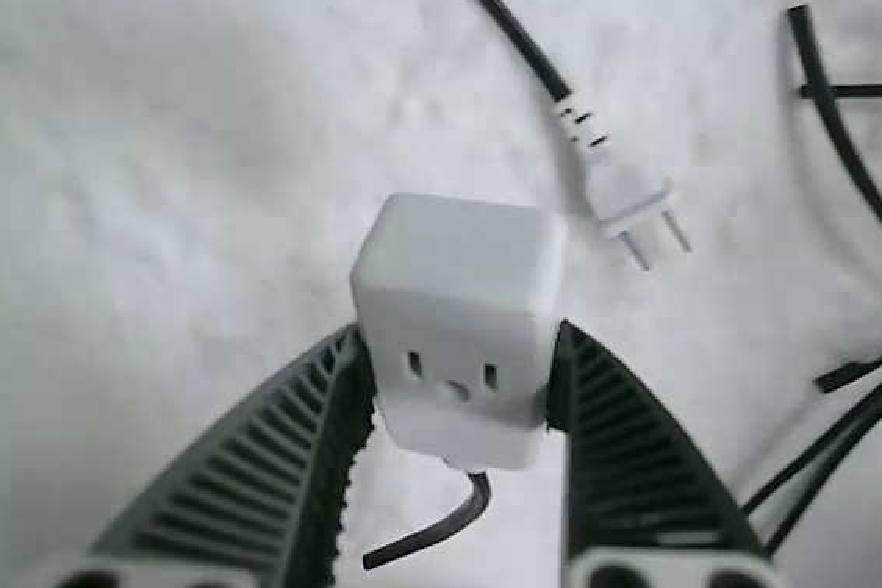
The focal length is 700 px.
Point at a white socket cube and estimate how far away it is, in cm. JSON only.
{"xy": [460, 266], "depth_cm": 10.3}
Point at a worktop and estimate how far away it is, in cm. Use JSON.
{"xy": [141, 155], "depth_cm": 19.4}
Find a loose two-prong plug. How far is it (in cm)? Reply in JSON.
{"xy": [632, 210], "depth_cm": 19.6}
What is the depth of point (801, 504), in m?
0.23
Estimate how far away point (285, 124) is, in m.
0.19
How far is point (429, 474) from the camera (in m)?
0.23
